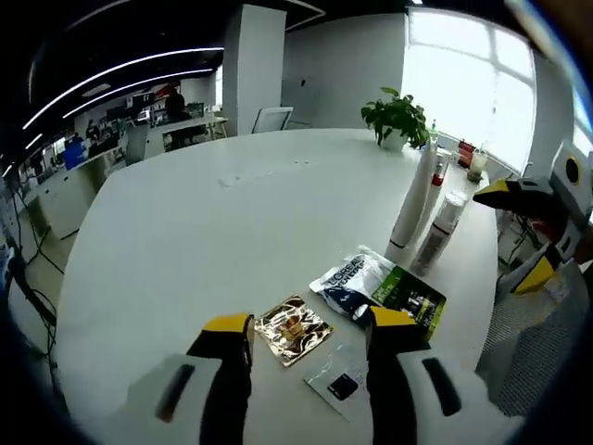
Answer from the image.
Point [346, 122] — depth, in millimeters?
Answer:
It's about 2614 millimeters away.
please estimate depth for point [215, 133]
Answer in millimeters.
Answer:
About 2762 millimeters from the camera.
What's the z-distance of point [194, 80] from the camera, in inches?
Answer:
Its depth is about 155.2 inches.
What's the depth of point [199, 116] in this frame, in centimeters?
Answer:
Roughly 297.4 centimeters.
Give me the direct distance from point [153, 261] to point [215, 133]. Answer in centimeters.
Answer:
approx 317.3 centimeters
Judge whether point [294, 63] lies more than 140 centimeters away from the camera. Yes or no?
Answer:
yes
